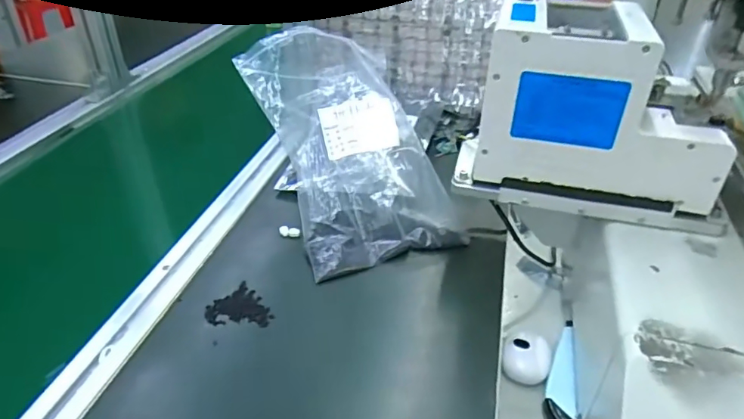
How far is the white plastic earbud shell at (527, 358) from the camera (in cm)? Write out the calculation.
Edges: (527, 331), (527, 386)
Real size: about 5.4 cm
Size in pixels = 386 - 331 = 55 px
Focal length: about 520 px
Distance = focal length * real size / size in pixels = 520 * 5.4 / 55 = 51.1 cm
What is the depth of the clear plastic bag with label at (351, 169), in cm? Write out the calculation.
Edges: (299, 25), (386, 260)
Real size: about 27.7 cm
Size in pixels = sqrt((386 - 299)^2 + (260 - 25)^2) = 251 px
Distance = focal length * real size / size in pixels = 520 * 27.7 / 251 = 57.4 cm
